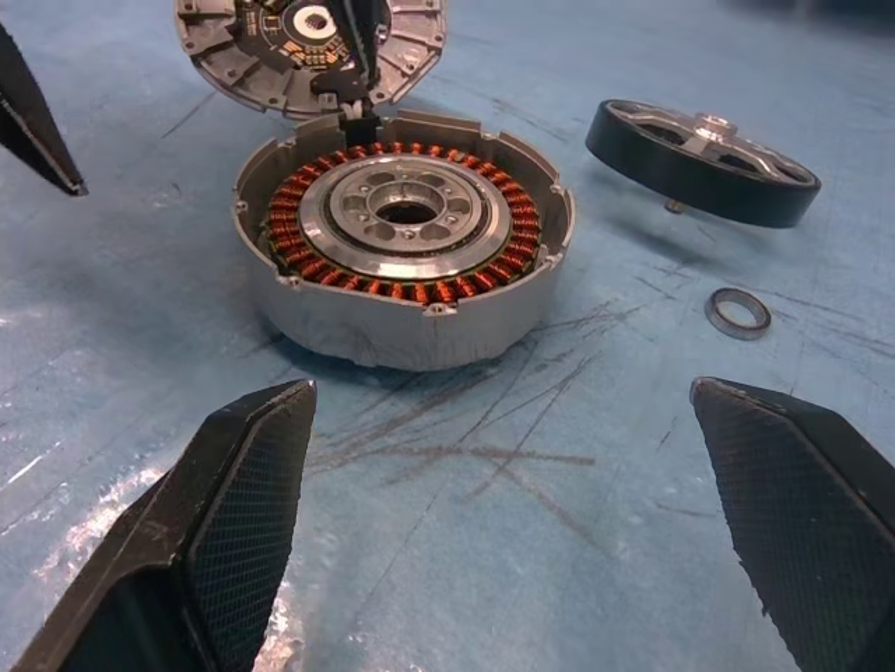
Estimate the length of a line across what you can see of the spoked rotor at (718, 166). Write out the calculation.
Physical size ≈ 7.9 cm
Endpoints: (592, 124), (813, 198)
Apparent size = √((813 − 592)² + (198 − 124)²) = 233 px
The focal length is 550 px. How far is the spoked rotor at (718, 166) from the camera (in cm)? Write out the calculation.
Depth = focal length × physical size / apparent size = 550 × 7.9 / 233 = 18.6 cm
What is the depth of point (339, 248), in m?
0.15
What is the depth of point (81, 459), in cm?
12.9
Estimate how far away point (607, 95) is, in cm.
27.8
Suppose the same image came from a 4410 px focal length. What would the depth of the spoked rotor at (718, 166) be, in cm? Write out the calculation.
Depth = focal length × physical size / apparent size = 4410 × 7.9 / 233 = 149.5 cm
